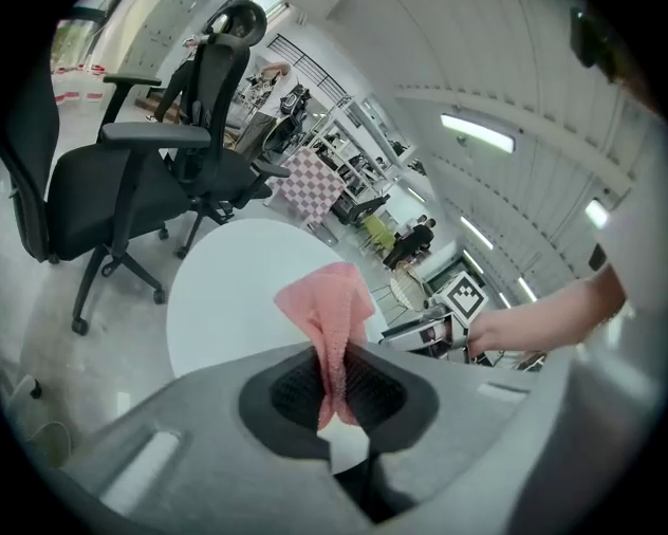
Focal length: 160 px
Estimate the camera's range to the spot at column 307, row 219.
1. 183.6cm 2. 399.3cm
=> 1
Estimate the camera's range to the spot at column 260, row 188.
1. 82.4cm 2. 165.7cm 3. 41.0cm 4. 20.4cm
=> 1
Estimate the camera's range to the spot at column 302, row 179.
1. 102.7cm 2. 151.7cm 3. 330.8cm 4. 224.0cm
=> 2
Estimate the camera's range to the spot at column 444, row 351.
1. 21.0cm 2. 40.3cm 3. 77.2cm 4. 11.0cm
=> 1
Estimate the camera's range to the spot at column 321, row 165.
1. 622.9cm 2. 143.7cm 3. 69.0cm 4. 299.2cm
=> 2
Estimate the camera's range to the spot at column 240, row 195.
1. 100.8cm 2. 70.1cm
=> 2
